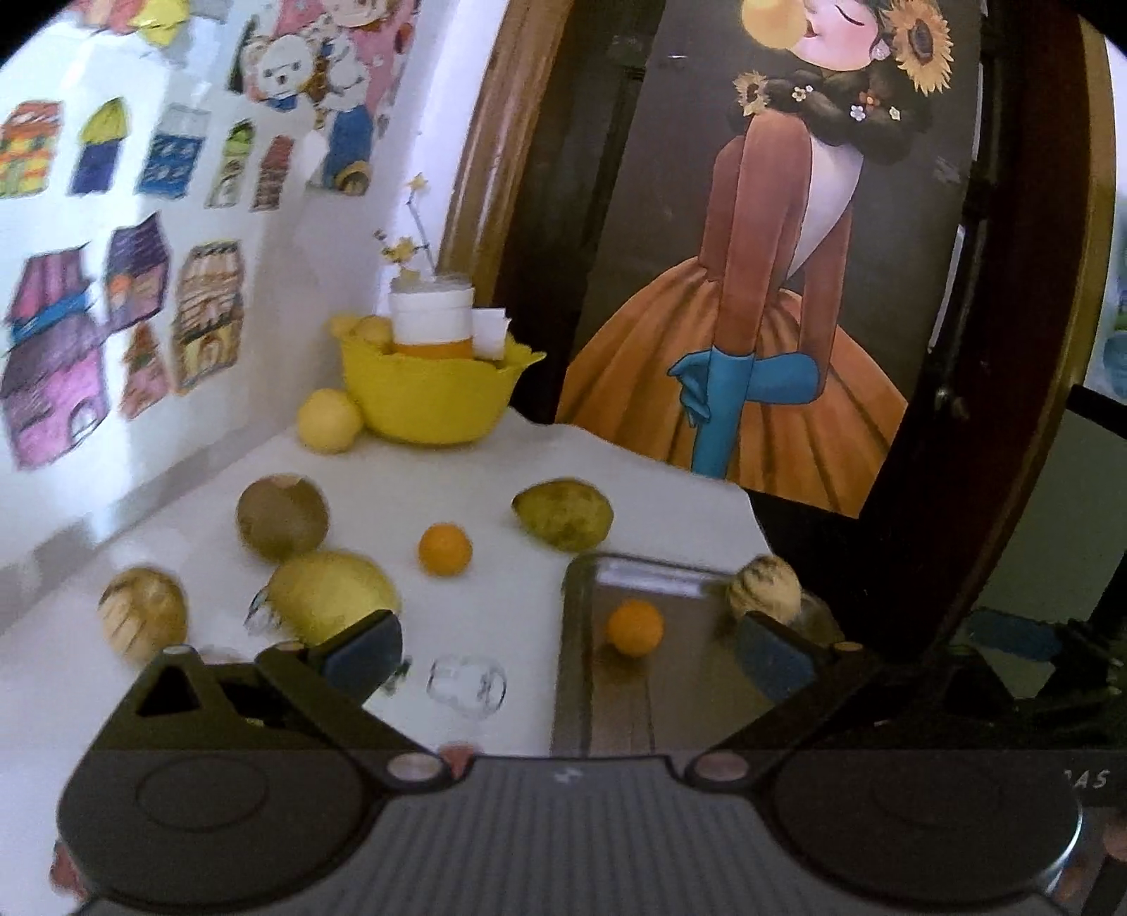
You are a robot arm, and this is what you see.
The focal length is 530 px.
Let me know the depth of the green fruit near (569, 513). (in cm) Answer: 37.4 centimetres
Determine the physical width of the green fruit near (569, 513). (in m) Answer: 0.068 metres
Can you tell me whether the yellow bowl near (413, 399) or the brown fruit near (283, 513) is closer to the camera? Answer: The brown fruit
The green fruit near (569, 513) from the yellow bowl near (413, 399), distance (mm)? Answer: 182 millimetres
